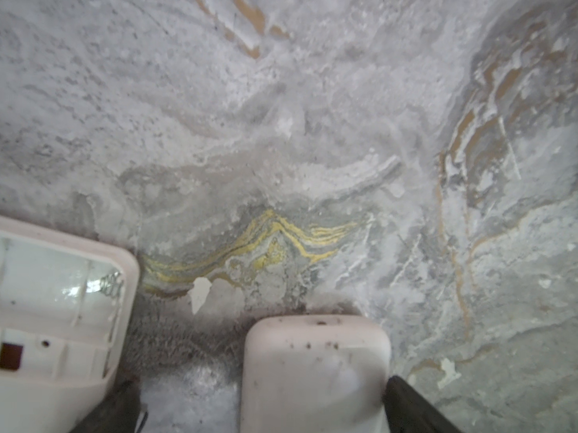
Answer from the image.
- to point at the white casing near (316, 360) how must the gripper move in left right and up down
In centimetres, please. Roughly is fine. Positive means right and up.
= (2, 1)
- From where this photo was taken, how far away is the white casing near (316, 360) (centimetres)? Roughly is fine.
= 9
